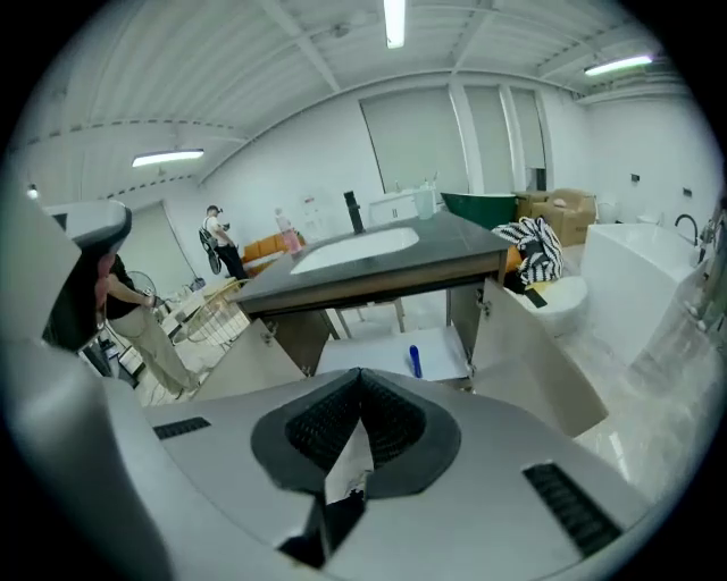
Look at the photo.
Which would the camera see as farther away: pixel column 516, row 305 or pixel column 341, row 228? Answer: pixel column 341, row 228
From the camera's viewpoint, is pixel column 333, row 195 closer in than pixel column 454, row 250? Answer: no
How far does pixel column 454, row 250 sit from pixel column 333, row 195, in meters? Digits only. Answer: 3.10
